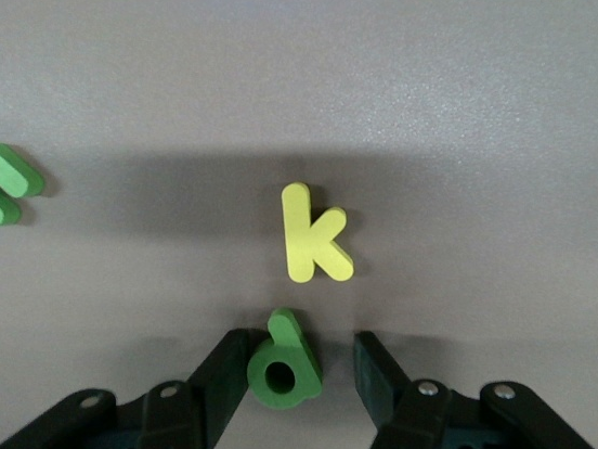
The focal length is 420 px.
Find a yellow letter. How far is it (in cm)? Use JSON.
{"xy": [310, 244], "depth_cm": 13.8}
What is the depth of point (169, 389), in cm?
11.3
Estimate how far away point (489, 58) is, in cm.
13.7
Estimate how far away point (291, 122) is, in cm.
14.2
